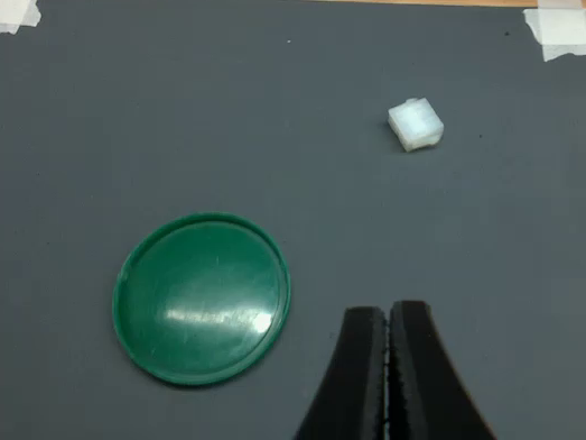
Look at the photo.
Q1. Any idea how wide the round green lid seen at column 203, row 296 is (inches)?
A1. Approx. 3.4in.

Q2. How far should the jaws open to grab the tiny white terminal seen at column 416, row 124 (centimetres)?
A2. Approx. 2.6cm.

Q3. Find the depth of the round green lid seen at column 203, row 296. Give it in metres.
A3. Approx. 0.339m.

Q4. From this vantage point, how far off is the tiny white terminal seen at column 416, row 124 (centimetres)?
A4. Approx. 38.3cm.

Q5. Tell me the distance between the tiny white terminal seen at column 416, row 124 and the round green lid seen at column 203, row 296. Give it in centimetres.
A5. Approx. 14.8cm.

